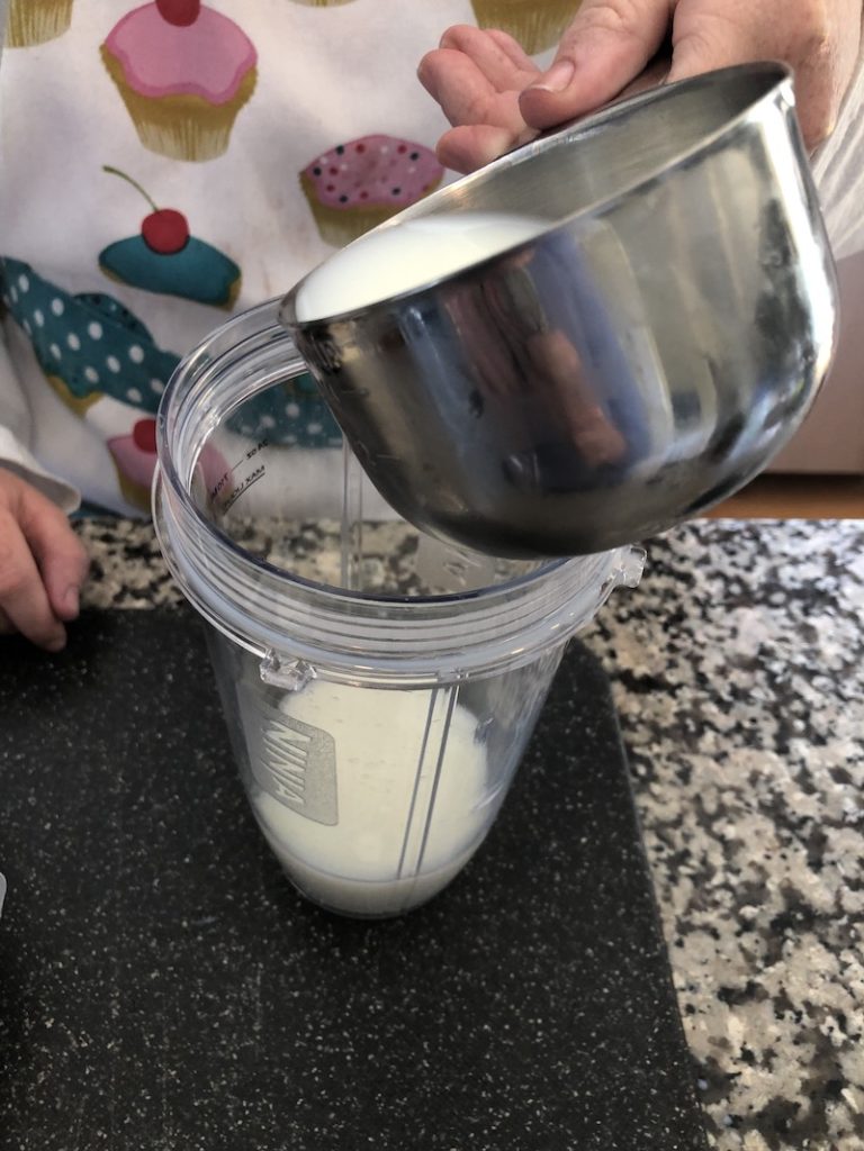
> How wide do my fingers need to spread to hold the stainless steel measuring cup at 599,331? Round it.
4 in
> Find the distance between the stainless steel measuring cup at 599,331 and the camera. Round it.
10 in
